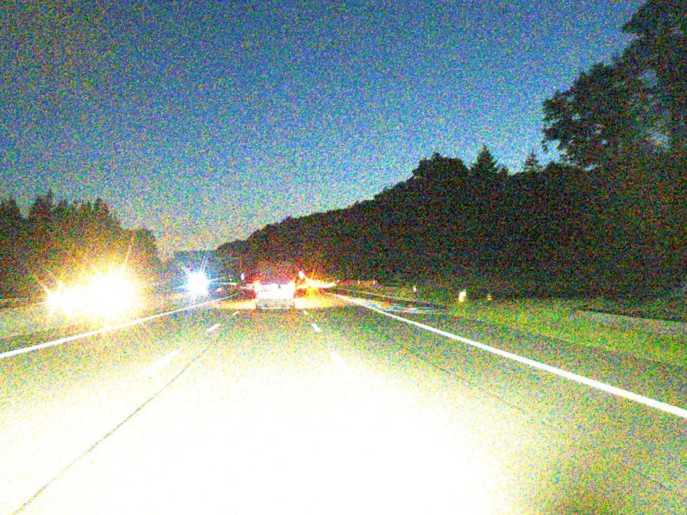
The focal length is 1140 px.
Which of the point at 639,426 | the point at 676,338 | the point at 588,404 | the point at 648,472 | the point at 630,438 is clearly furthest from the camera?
the point at 676,338

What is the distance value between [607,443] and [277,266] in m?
45.3

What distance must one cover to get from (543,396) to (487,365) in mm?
5950

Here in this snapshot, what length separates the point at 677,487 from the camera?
9157 mm

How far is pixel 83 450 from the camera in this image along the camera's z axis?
10631 millimetres

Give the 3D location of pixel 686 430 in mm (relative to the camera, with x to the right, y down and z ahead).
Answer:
(3788, 1829, 12815)

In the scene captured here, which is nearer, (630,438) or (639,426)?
(630,438)

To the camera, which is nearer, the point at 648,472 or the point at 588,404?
the point at 648,472

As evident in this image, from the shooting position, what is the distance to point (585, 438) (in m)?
12.1

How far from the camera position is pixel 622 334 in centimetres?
2745

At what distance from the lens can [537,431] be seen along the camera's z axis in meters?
12.6

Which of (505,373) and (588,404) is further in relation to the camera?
(505,373)

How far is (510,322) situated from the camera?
4062 cm

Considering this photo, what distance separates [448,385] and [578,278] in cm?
5836

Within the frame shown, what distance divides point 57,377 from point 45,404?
14.0 ft

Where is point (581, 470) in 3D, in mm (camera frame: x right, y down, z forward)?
(2051, 1751, 9958)

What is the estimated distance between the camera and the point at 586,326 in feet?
100

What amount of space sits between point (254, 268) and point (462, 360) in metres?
33.7

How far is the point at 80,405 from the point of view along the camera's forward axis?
14575mm

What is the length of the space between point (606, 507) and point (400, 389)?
931 centimetres

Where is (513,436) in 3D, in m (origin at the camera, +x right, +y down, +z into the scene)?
(1.81, 1.82, 12.24)

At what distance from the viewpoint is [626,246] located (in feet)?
227

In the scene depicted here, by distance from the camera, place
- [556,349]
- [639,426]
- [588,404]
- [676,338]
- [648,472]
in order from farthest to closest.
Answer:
[556,349] > [676,338] > [588,404] > [639,426] > [648,472]
